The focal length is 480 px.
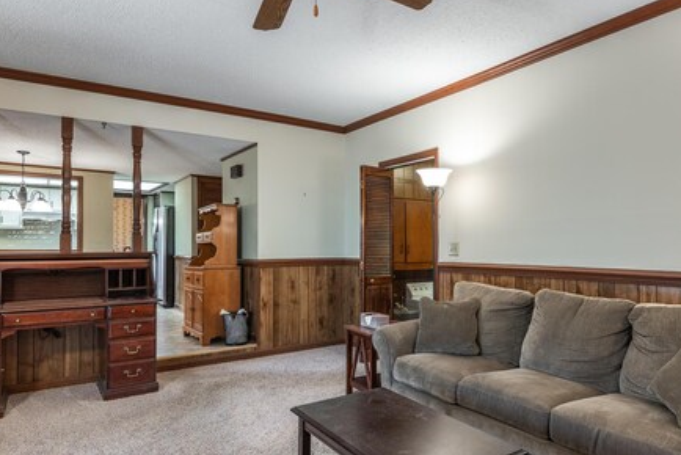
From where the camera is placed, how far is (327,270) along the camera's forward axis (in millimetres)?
5589

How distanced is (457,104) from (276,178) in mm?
2150

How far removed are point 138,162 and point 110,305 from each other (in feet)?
4.37

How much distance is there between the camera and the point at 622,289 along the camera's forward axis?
9.06 feet

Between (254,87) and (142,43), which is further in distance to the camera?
(254,87)

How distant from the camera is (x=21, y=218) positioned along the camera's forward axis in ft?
24.6

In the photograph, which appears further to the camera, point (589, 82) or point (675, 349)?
point (589, 82)

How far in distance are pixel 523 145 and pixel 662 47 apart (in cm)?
108

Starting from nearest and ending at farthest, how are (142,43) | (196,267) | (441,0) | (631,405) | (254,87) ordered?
(631,405), (441,0), (142,43), (254,87), (196,267)

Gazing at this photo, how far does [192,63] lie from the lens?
388 cm

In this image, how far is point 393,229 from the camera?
5.34 metres

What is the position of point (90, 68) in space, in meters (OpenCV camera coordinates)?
(-1.92, -1.24, 4.05)

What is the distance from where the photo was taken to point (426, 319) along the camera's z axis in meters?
3.23

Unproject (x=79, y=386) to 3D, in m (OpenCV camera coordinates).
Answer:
(-2.16, 1.34, 4.29)

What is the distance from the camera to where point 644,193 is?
8.77 ft

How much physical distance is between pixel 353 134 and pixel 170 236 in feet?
15.8

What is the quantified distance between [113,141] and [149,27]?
259 centimetres

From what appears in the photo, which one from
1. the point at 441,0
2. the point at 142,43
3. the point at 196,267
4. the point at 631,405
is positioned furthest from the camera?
the point at 196,267

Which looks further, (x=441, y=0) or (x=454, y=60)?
(x=454, y=60)

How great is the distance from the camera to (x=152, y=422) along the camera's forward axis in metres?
3.36

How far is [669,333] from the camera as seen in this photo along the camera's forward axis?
2.10 m

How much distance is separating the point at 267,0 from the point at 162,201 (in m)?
7.80

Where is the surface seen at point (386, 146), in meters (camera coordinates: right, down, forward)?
(0.50, -0.84, 5.00)
